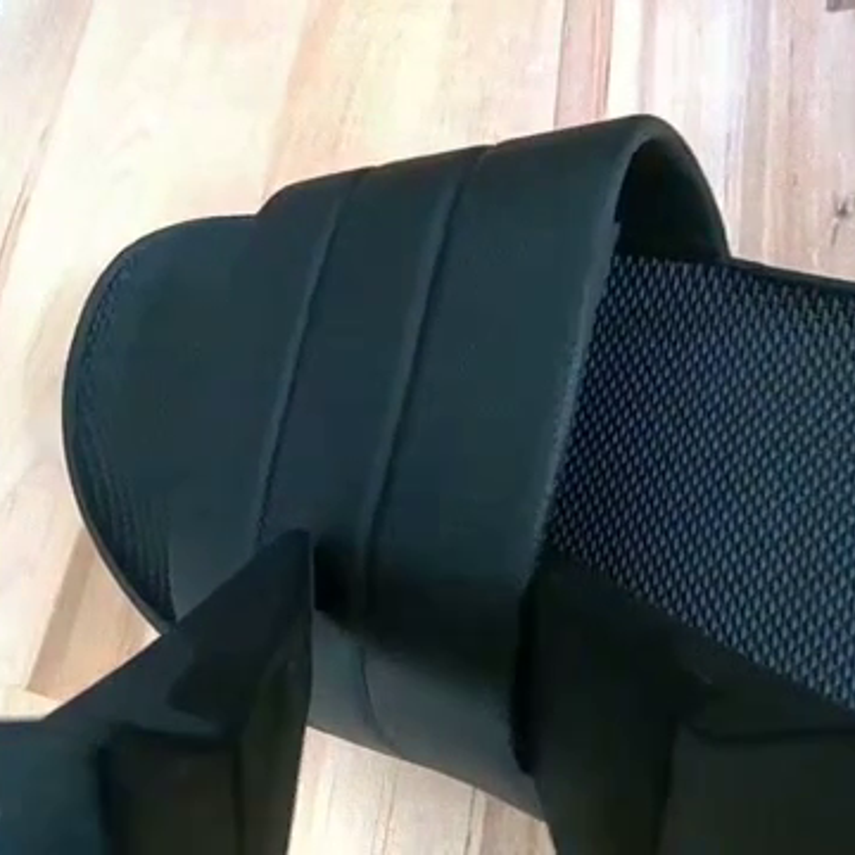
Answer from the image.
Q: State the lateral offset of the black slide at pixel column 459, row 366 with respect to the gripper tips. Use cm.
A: 0.6 centimetres to the right
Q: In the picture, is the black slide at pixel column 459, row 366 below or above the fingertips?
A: Above
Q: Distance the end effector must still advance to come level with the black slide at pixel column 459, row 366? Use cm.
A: Approx. 0.7 centimetres
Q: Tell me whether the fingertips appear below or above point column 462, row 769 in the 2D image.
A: Above
